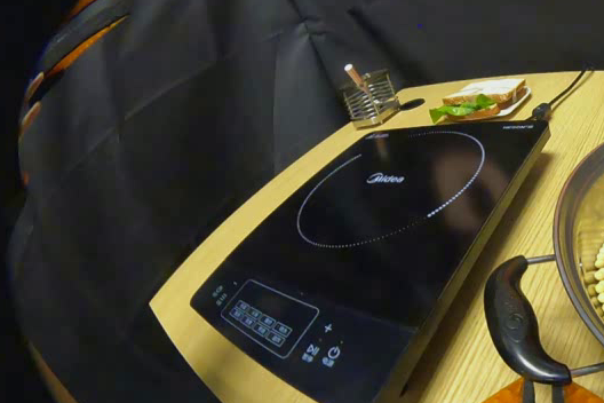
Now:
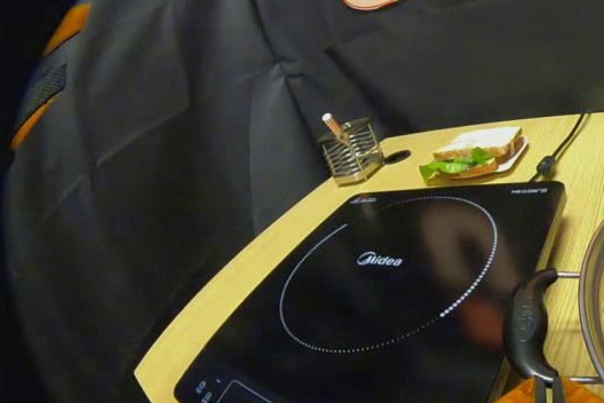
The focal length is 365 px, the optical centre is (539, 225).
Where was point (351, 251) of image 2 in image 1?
[362, 175]
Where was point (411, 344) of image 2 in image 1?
[402, 236]
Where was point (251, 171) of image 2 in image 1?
[274, 119]
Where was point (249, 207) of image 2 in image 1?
[271, 152]
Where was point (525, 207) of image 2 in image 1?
[513, 140]
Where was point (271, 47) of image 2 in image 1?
[297, 8]
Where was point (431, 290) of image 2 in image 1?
[430, 200]
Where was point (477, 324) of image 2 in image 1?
[456, 221]
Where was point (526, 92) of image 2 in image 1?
[534, 51]
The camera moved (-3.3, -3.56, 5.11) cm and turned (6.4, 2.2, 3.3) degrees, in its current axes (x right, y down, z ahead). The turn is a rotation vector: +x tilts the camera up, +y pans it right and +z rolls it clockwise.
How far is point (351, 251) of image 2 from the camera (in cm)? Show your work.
In image 1: (362, 175)
Lens distortion: too large to triangulate
Estimated depth ≈ 28.5 cm
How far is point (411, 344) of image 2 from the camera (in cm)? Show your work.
In image 1: (402, 236)
Lens distortion: too large to triangulate
Estimated depth ≈ 19.4 cm
